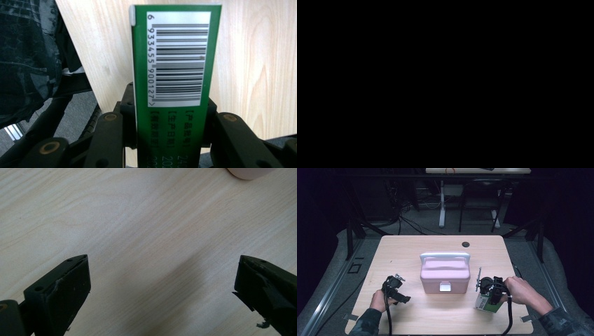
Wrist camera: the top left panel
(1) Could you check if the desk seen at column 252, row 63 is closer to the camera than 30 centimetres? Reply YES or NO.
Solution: YES
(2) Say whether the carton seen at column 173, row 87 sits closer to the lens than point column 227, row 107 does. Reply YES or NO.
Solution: YES
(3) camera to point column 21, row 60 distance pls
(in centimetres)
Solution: Its depth is about 25.0 centimetres.
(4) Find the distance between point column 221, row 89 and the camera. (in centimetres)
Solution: It's 23.4 centimetres away.
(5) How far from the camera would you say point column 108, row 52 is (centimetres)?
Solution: 20.9 centimetres or so.
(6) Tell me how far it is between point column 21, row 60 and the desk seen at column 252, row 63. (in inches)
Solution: 14.3 inches or so.
